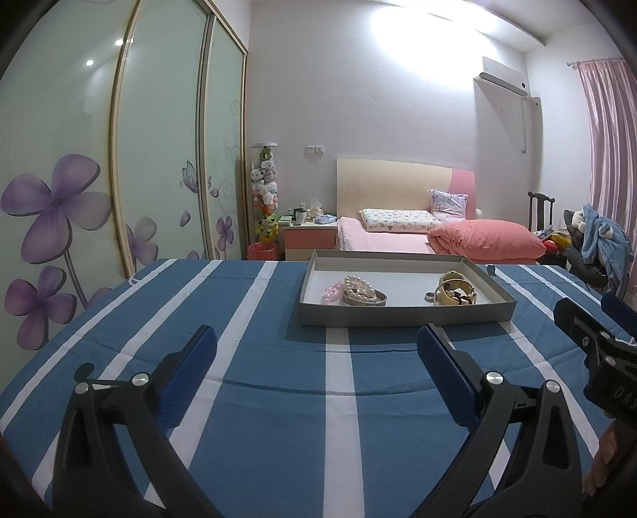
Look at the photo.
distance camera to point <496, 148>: 1.997 m
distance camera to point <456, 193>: 2.119 m
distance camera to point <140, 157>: 0.799 m
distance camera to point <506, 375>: 0.191 m
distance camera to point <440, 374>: 0.076 m
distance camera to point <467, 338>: 0.264 m
